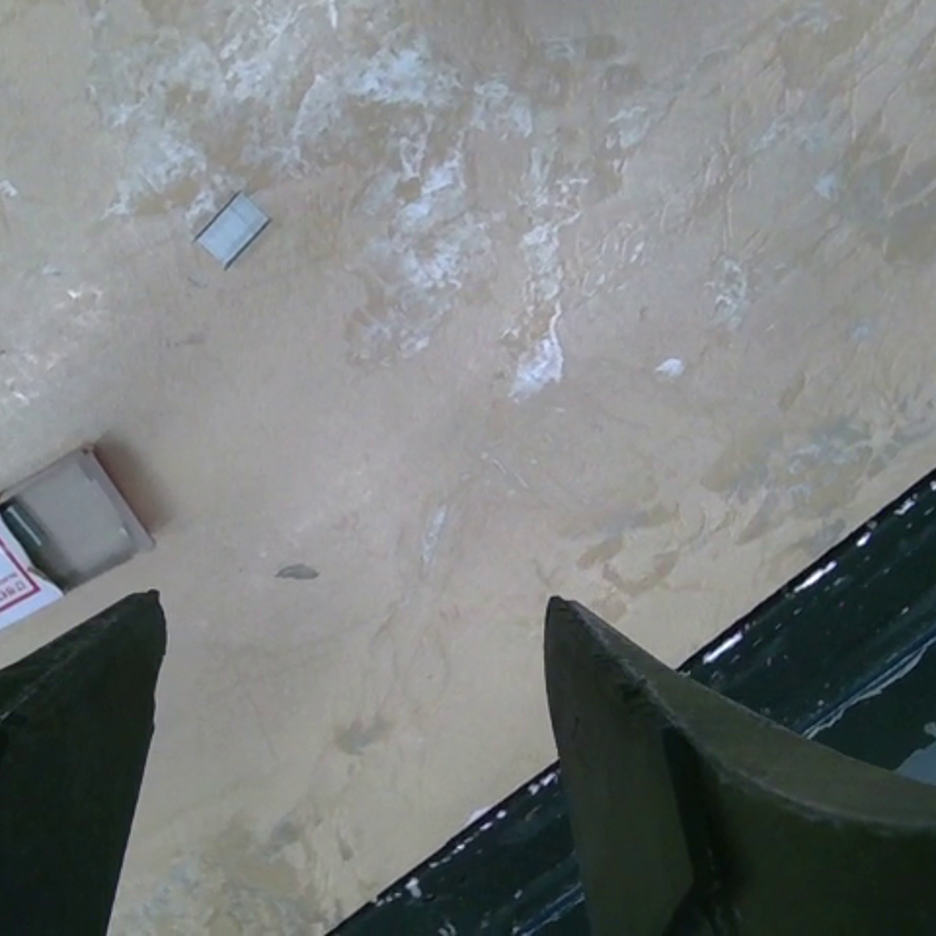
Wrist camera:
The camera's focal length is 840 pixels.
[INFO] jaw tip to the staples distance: 15 cm.
